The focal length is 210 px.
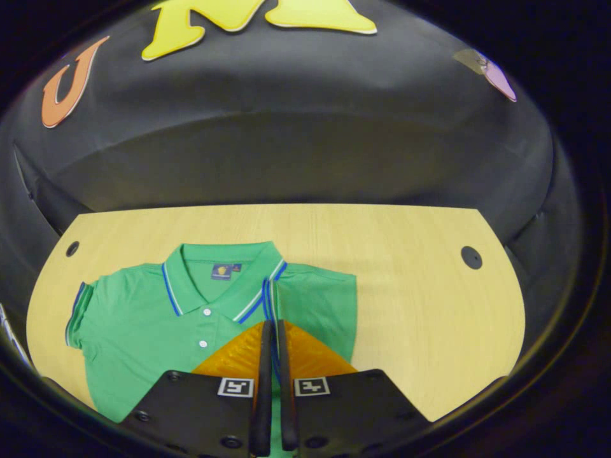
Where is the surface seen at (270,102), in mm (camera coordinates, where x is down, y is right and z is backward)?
(-195, -38, -224)

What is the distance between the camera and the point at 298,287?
24.8cm

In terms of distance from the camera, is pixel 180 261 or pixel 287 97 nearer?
pixel 287 97

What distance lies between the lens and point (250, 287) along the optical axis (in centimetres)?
23.7

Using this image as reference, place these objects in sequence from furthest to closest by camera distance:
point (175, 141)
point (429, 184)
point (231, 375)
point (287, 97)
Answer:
point (429, 184) > point (175, 141) > point (287, 97) > point (231, 375)

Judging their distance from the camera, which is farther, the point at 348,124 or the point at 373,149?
the point at 373,149

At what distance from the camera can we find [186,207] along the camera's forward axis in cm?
36.0

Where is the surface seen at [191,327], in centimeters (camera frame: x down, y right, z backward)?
(13.5, -13.0, -18.8)

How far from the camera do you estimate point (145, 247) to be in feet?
0.907

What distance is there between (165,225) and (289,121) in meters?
0.303

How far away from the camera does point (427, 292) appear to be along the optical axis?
0.790ft

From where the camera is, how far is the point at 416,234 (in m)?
0.327

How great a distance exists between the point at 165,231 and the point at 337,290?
1.028ft

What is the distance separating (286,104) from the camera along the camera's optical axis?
0.228m

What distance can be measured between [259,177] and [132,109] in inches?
10.69

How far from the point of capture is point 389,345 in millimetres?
188

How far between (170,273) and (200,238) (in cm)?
8.7

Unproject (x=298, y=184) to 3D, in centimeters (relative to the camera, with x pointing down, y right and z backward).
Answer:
(-8.7, -1.0, -34.3)

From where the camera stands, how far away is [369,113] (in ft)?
0.783

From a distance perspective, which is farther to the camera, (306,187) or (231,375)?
(306,187)

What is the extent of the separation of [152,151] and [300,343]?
1.235 ft

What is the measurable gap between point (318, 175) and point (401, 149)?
15.3cm

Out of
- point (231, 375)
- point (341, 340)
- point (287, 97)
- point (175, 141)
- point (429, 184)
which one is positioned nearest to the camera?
point (231, 375)
